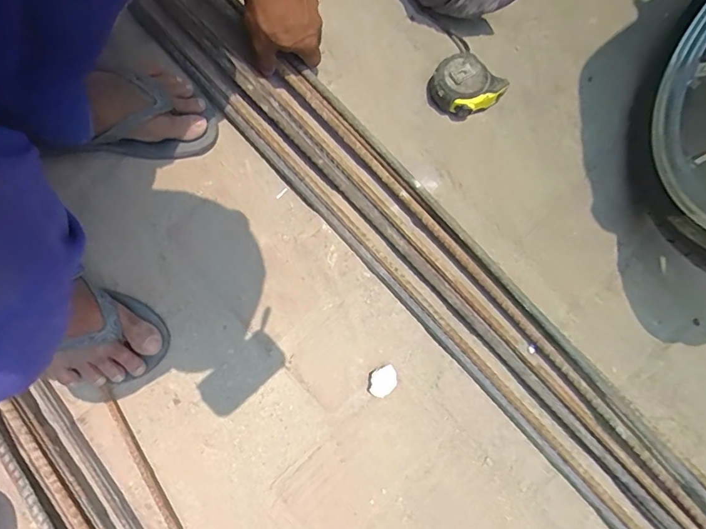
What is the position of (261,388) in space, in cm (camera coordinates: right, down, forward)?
(-11.1, 14.9, 57.2)

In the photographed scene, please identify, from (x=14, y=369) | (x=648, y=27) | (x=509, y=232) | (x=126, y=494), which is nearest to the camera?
(x=14, y=369)

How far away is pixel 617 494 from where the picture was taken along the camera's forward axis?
1.894ft

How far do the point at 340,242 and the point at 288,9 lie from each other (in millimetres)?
266

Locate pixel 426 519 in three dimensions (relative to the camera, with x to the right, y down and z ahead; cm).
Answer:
(8.4, 29.4, 55.9)

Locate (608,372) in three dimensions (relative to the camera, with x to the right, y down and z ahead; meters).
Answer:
(0.310, 0.133, 0.608)

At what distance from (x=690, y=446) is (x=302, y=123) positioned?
24.49 inches

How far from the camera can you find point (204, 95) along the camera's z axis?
60.4 cm

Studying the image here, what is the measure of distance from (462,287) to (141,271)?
38.8cm

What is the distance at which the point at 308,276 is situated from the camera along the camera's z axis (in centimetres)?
58.7

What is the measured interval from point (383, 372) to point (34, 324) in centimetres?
42.3

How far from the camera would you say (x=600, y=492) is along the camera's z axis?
577 mm

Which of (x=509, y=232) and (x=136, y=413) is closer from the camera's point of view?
(x=136, y=413)

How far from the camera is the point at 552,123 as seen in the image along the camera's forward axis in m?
0.660

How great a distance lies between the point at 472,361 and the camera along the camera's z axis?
0.586 meters

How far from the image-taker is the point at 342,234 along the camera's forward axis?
1.939ft

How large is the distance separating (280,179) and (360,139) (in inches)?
4.41

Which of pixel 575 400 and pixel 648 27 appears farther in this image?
pixel 648 27

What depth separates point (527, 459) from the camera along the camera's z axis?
57.9 centimetres

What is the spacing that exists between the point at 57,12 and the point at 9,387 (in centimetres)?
31.1

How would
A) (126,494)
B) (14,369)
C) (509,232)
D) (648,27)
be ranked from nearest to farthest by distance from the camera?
(14,369) → (126,494) → (509,232) → (648,27)

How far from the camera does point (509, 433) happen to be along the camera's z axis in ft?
1.909

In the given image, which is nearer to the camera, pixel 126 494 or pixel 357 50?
pixel 126 494
